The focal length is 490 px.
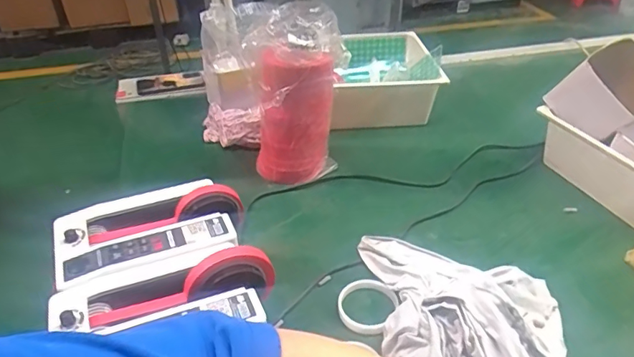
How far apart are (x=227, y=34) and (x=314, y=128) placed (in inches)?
17.01

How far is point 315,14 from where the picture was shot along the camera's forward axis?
0.78 metres

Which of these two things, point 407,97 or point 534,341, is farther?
point 407,97

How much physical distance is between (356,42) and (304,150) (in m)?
0.45

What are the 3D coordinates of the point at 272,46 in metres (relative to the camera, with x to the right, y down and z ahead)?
(-0.076, -0.222, 0.835)

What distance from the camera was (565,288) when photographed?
28.65 inches

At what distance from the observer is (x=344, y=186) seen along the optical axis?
0.92 m

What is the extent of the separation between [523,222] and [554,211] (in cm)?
6.7

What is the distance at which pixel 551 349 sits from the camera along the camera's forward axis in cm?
63.4

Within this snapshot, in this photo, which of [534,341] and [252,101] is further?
[252,101]

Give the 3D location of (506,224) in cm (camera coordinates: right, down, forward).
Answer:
(32.1, 7.7, 83.7)

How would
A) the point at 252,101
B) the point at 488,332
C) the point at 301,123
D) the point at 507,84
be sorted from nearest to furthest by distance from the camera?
the point at 488,332
the point at 301,123
the point at 252,101
the point at 507,84

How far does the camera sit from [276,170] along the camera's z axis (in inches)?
36.71

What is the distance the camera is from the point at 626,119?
811 mm

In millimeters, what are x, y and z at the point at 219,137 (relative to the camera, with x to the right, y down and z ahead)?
(-204, -86, 1031)

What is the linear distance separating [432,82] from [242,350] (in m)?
0.88

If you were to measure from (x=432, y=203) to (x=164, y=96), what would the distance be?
2.412ft

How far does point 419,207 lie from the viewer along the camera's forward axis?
866 millimetres

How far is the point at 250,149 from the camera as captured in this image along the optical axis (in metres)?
1.03

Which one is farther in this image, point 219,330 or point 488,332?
point 488,332

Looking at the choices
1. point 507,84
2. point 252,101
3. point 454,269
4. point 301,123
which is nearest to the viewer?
point 454,269

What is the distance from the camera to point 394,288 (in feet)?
2.23

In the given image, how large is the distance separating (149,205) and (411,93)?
627mm
